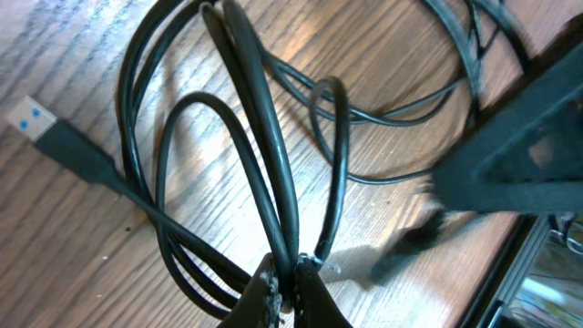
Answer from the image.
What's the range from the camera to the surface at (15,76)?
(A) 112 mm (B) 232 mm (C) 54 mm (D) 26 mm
(A)
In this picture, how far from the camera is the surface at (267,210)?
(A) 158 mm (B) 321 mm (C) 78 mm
(C)
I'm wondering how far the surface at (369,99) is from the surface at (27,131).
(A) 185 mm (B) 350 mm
(A)
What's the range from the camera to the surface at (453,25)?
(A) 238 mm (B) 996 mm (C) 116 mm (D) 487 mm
(A)
